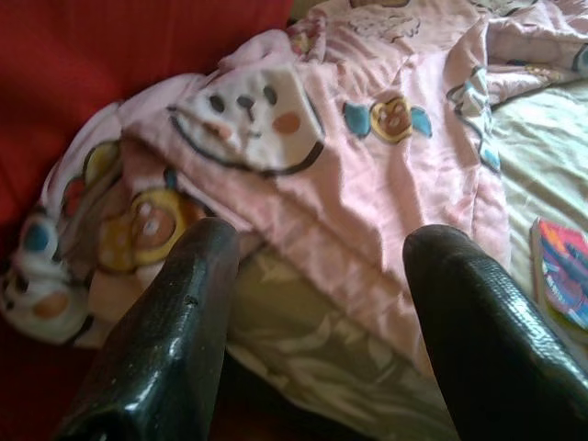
Pixel (531, 59) is at a depth of 69 cm.
Measured point to point, pixel (263, 91) and pixel (148, 209) are 18 cm apart.
Checking pixel (175, 128) against pixel (445, 134), the farther from the camera turns out to be pixel (445, 134).
The camera's distance to pixel (263, 91) is greater than its distance to pixel (148, 209) by 6 cm.
The distance between the lens and pixel (50, 333) is 38 cm.
Measured from the camera, pixel (78, 100) is 40 cm away.
